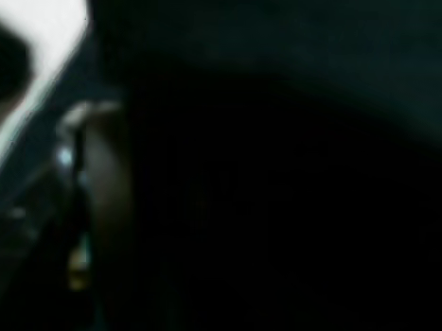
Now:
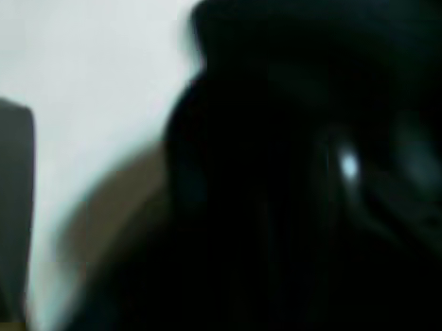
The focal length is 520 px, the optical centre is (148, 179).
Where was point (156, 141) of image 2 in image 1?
out of view
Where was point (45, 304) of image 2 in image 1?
out of view
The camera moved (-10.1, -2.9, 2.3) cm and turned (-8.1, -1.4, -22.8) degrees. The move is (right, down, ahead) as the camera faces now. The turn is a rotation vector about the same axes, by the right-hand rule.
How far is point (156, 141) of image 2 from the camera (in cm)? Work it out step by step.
In image 1: out of view, so can't triangulate
Depth by eye: about 18.6 cm
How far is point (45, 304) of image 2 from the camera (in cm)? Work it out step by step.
In image 1: out of view, so can't triangulate
Depth by eye: about 17.5 cm
